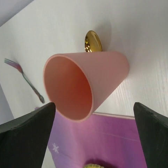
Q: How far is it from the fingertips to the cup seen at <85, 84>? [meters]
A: 0.090 m
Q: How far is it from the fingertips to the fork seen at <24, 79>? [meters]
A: 0.430 m
